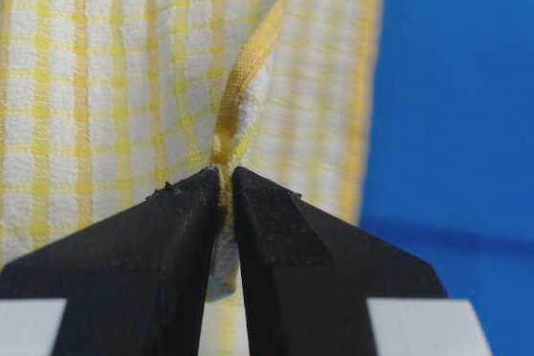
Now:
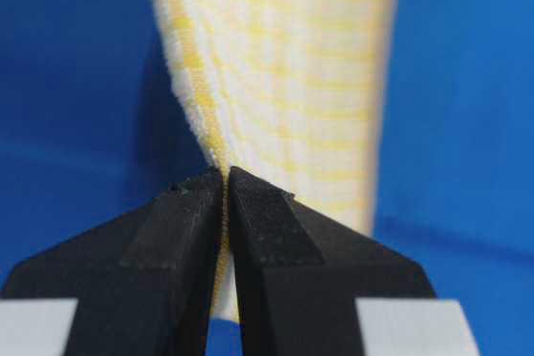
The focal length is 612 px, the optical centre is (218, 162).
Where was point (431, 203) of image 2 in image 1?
[392, 188]
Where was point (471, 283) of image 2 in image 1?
[456, 279]
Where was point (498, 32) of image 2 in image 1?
[431, 4]
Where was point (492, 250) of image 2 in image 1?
[472, 239]
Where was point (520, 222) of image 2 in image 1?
[497, 205]
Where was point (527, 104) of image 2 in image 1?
[477, 76]
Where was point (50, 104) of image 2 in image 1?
out of view
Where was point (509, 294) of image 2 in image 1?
[503, 290]
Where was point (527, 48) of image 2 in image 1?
[465, 20]
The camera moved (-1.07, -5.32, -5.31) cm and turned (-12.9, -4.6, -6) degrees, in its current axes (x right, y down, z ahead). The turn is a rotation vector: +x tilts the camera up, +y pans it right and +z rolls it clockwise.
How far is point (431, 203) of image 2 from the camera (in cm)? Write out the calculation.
Same point in image 1: (392, 188)
Lens distortion: small
With the camera's turn undone = (392, 188) rotated by (12.9, 4.6, 6) degrees = (453, 70)
Shift in y = 70 - 203 = -133 px
Pixels from centre = 70 - 162 = -92 px
Depth = (focal length * move down - pixels from centre * move ahead) / shift = (612 * (-5.32) - (-92) * (-5.31)) / (-133) = (-3255.84 - 488.52) / (-133) = -3744.36 / (-133) = 28.2 cm
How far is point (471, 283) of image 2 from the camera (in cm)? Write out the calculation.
Same point in image 1: (456, 279)
Lens distortion: small
With the camera's turn undone = (456, 279) rotated by (12.9, 4.6, 6) degrees = (502, 169)
Shift in y = 169 - 283 = -114 px
Pixels from centre = 169 - 162 = 7 px
Depth = (focal length * move down - pixels from centre * move ahead) / shift = (612 * (-5.32) - 7 * (-5.31)) / (-114) = (-3255.84 - (-37.17)) / (-114) = -3218.67 / (-114) = 28.2 cm
